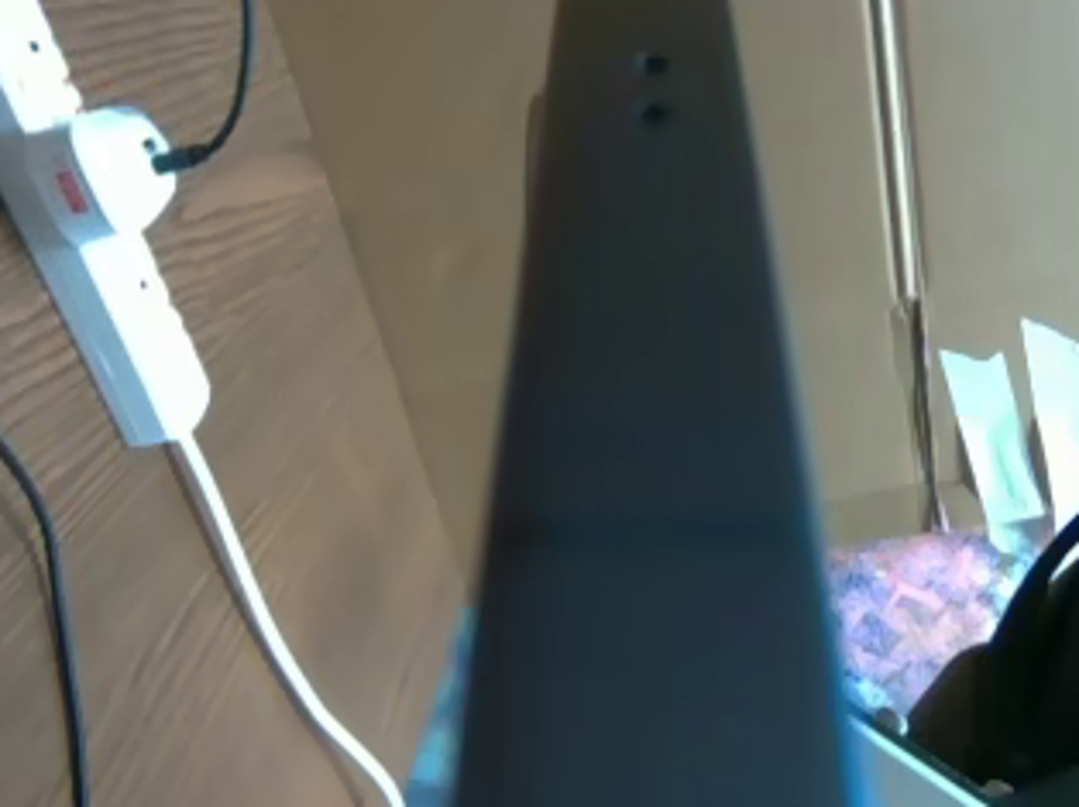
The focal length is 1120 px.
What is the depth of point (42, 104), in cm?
48.3
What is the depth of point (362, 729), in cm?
76.0
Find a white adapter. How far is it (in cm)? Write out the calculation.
Location: (63, 152)
Edges: (20, 235), (153, 169)
Span in pixels = sqrt((153 - 20)**2 + (235 - 169)**2) = 148 px
Actual span ~ 6.5 cm
Depth = focal length * actual span / span in pixels = 1120 * 6.5 / 148 = 49.2 cm
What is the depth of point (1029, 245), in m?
0.87
